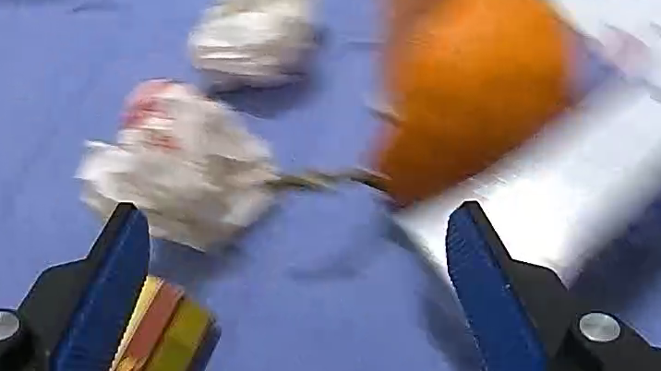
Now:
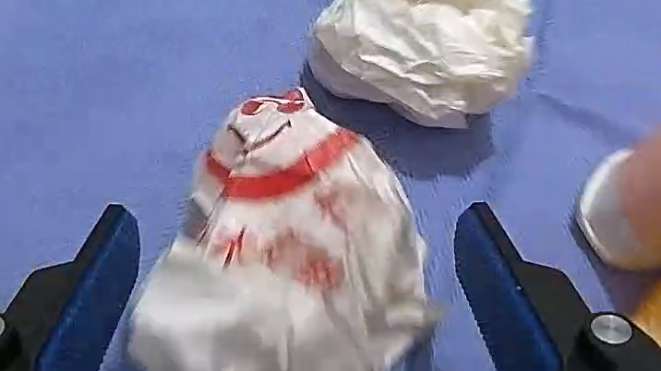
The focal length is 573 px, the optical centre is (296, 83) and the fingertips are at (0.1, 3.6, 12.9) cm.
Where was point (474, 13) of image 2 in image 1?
[267, 9]
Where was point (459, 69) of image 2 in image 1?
[257, 42]
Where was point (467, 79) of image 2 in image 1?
[266, 45]
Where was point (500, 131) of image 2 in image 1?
[323, 73]
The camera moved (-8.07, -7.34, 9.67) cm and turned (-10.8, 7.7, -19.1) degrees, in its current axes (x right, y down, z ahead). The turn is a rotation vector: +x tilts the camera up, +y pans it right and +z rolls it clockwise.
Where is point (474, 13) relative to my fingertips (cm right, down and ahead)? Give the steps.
In image 1: (267, 9)
Lens distortion: small
With the camera's turn undone = (267, 9) rotated by (10.8, -7.7, 19.1) degrees = (233, -124)
Shift in x = 233 − 474 = -241 px
Pixels from centre = 233 − 296 = -63 px
Depth = (focal length × move right − pixels from centre × move ahead) / shift = (573 × (-8.07) − (-63) × 9.67) / (-241) = (-4624.11 − (-609.21)) / (-241) = -4014.9 / (-241) = 16.7 cm
Right of the camera ≈ 5.3 cm
Down from the camera ≈ -2.1 cm
Offset = (right, down, depth) − fingertips = (5.3, -2.1, 16.7) − (0.1, 3.6, 12.9) = (5.2, -5.7, 3.8) cm
Would closing now pinch that exact spot? no
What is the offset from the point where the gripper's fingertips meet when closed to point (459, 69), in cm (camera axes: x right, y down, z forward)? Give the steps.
In image 1: (257, 42)
Lens distortion: small
With the camera's turn undone = (257, 42) rotated by (10.8, -7.7, 19.1) degrees = (212, -94)
Shift in x = 212 − 459 = -247 px
Pixels from centre = 212 − 296 = -84 px
Depth = (focal length × move right − pixels from centre × move ahead) / shift = (573 × (-8.07) − (-84) × 9.67) / (-247) = (-4624.11 − (-812.28)) / (-247) = -3811.83 / (-247) = 15.4 cm
Right of the camera = (x − centre x) × depth / focal length = (459 − 296) × 15.4 / 573 = 4.4 cm
Down from the camera = (y − centre y) × depth / focal length = (69 − 83) × 15.4 / 573 = -0.4 cm
Offset = (right, down, depth) − fingertips = (4.4, -0.4, 15.4) − (0.1, 3.6, 12.9) = (4.3, -4.0, 2.5) cm
Would closing now pinch that exact spot? no
